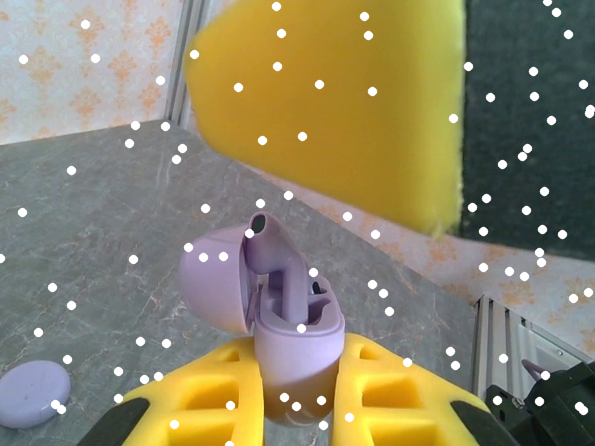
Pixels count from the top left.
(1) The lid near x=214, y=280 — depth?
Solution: The lid near x=214, y=280 sits about 7.6 cm away.
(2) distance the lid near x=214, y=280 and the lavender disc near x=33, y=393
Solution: Somewhere around 28.5 cm.
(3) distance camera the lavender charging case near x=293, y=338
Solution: Depth: 7.2 cm.
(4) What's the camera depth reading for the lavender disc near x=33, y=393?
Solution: It's 26.9 cm away.
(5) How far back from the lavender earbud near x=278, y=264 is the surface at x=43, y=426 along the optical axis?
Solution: My estimate is 19.0 cm.
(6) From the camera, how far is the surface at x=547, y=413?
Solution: Estimated at 32.2 cm.
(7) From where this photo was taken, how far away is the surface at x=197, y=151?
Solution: It's roughly 70.4 cm from the lens.
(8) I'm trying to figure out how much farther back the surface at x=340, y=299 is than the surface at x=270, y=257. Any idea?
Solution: The surface at x=340, y=299 is 42.5 cm farther back.
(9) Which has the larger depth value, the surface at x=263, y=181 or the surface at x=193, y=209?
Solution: The farther one is the surface at x=263, y=181.
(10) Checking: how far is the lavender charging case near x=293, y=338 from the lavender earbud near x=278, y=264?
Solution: roughly 1.7 cm
